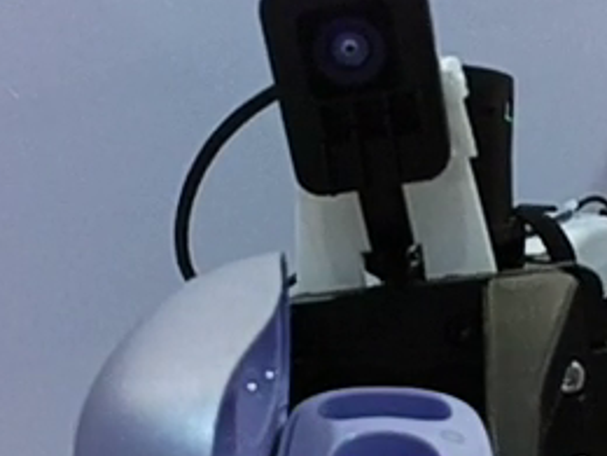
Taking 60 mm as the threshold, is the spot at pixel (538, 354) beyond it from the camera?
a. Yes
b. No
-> a
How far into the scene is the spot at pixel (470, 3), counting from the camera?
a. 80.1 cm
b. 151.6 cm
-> a
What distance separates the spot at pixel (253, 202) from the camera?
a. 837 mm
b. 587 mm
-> a
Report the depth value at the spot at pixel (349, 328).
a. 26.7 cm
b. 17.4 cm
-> b
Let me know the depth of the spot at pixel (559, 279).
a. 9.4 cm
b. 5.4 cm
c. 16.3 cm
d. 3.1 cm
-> c
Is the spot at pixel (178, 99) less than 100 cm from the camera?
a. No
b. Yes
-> b
